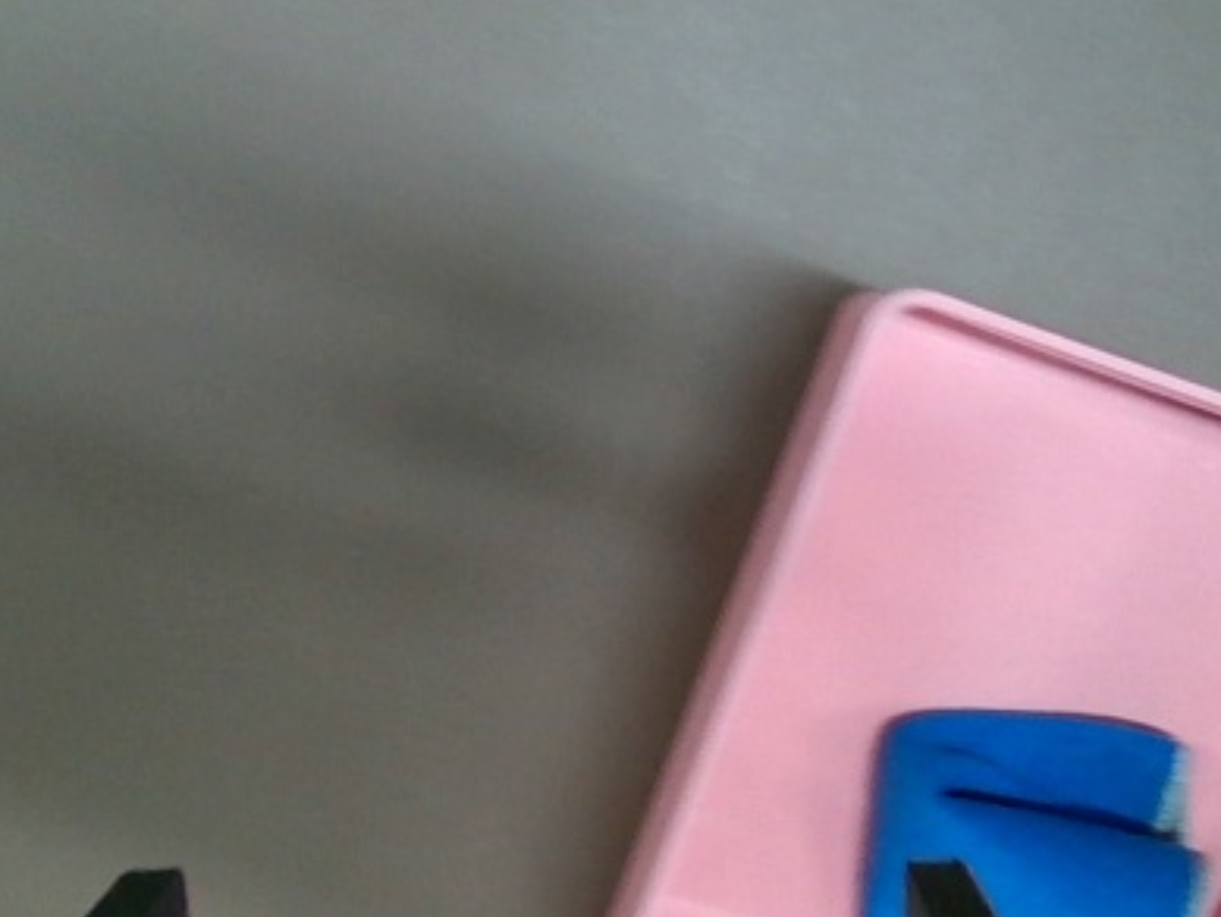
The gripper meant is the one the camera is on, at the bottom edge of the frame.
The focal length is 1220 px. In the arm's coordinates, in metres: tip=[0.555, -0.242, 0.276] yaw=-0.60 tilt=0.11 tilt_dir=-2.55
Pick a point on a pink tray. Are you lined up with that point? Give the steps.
Pink tray: pixel (1018, 519)
Spot straight below the gripper: (625, 436)
Error right in the picture ≈ 0.140 m
Error up in the picture ≈ -0.030 m
Picture right, in the arm's axes = (cos(yaw), sin(yaw)) = (cos(-0.60), sin(-0.60)) = (0.825, -0.565)
Picture up, in the arm's axes = (-sin(yaw), cos(yaw)) = (0.565, 0.825)
Move = error right × picture right + error up × picture up = 0.140 × (0.825, -0.565) + (-0.030) × (0.565, 0.825) = (0.099, -0.104) m
Target = tip + move = (0.555, -0.242) + (0.099, -0.104) = (0.654, -0.346) m
Length of the move = √(0.099² + (-0.104)²) = 0.144 m
Lined up (within 0.02 m)? 0.144 ≥ 0.02, so no
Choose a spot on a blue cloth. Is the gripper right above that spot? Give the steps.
Blue cloth: pixel (1059, 808)
Spot straight below the gripper: (625, 436)
Error right in the picture ≈ 0.157 m
Error up in the picture ≈ -0.136 m
Picture right, in the arm's axes = (cos(yaw), sin(yaw)) = (cos(-0.60), sin(-0.60)) = (0.825, -0.565)
Picture up, in the arm's axes = (-sin(yaw), cos(yaw)) = (0.565, 0.825)
Move = error right × picture right + error up × picture up = 0.157 × (0.825, -0.565) + (-0.136) × (0.565, 0.825) = (0.053, -0.201) m
Target = tip + move = (0.555, -0.242) + (0.053, -0.201) = (0.608, -0.443) m
Length of the move = √(0.053² + (-0.201)²) = 0.208 m
Lined up (within 0.02 m)? 0.208 ≥ 0.02, so no
